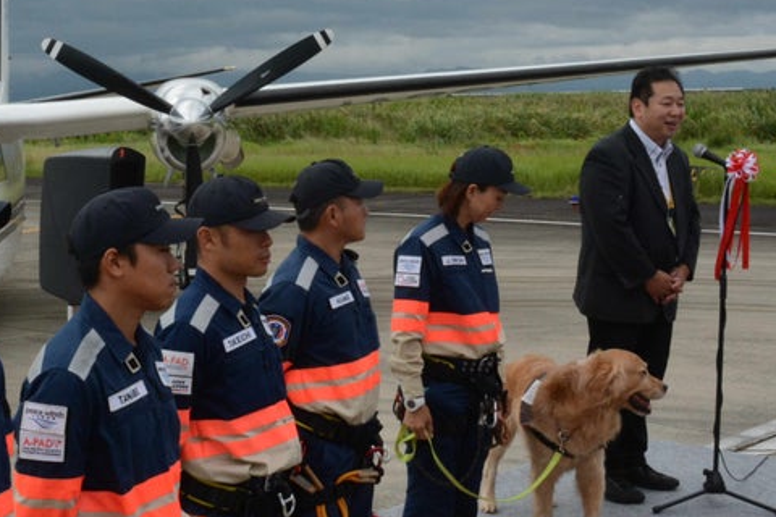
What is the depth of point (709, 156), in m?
6.58
